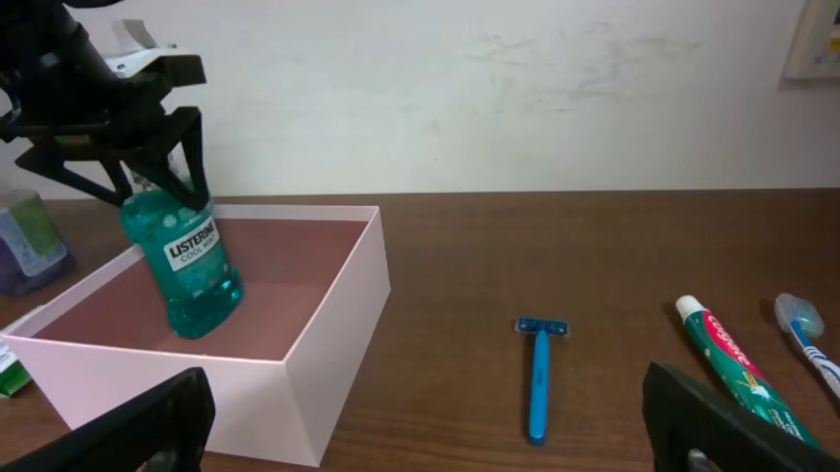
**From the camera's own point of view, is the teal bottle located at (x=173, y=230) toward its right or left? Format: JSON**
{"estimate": "left"}

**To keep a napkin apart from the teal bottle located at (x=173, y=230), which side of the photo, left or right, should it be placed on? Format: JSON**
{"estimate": "right"}

